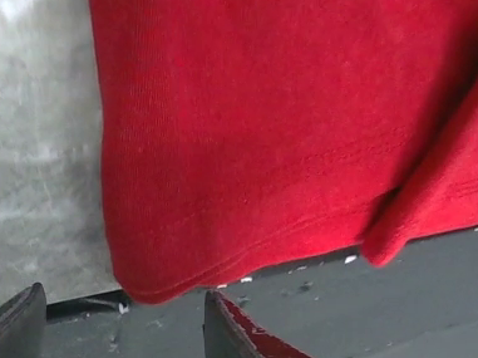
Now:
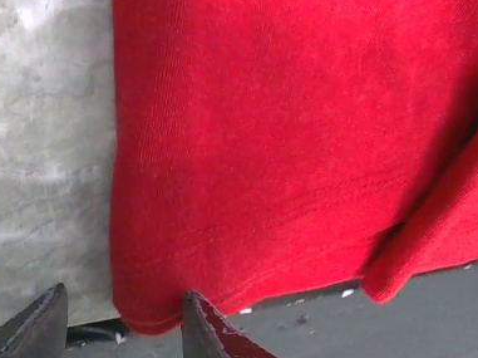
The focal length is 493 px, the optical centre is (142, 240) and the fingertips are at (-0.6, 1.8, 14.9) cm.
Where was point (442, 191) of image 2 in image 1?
[437, 153]
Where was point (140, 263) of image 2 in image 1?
[134, 236]
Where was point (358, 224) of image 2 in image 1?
[352, 190]
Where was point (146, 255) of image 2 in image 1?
[139, 228]
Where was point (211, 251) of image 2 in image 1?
[204, 222]
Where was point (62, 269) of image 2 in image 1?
[61, 245]
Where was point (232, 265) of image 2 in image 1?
[227, 235]
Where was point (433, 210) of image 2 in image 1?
[428, 172]
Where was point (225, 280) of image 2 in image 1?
[220, 249]
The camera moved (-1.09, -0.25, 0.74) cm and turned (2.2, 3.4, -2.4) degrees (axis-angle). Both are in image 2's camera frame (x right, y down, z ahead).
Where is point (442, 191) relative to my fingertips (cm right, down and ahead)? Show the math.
Match in image 1: (437, 153)
Lens distortion: small
Corrected for the turn = (437, 153) rotated by (-2.2, -3.4, 2.4) degrees = (400, 186)
Parallax in x = 400 - 442 = -42 px
Pixels from centre = 400 - 142 = 258 px
Depth = (focal length · move right - pixels from centre · move ahead) / parallax = (493 · (-1.09) - 258 · 0.74) / (-42) = (-537.37 - 190.92) / (-42) = -728.29 / (-42) = 17.3 cm
Right of the camera ≈ 10.7 cm
Down from the camera ≈ -1.7 cm
Offset = (right, down, depth) - fingertips = (10.7, -1.7, 17.3) - (-0.6, 1.8, 14.9) = (11.3, -3.5, 2.4) cm
Would the fingertips close on that exact spot? no
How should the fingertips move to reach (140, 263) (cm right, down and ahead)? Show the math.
Match in image 1: (134, 236)
Lens distortion: small
Corrected for the turn = (134, 236) rotated by (-2.2, -3.4, 2.4) degrees = (104, 254)
Parallax in x = 104 - 140 = -36 px
Pixels from centre = 104 - 142 = -38 px
Depth = (focal length · move right - pixels from centre · move ahead) / parallax = (493 · (-1.09) - (-38) · 0.74) / (-36) = (-537.37 - (-28.12)) / (-36) = -509.25 / (-36) = 14.1 cm
Right of the camera = (x - centre x) · depth / focal length = (140 - 142) · 14.1 / 493 = -0.1 cm
Down from the camera = (y - centre y) · depth / focal length = (263 - 240) · 14.1 / 493 = 0.7 cm
Offset = (right, down, depth) - fingertips = (-0.1, 0.7, 14.1) - (-0.6, 1.8, 14.9) = (0.5, -1.1, -0.8) cm
Would the fingertips close on that exact spot? maybe
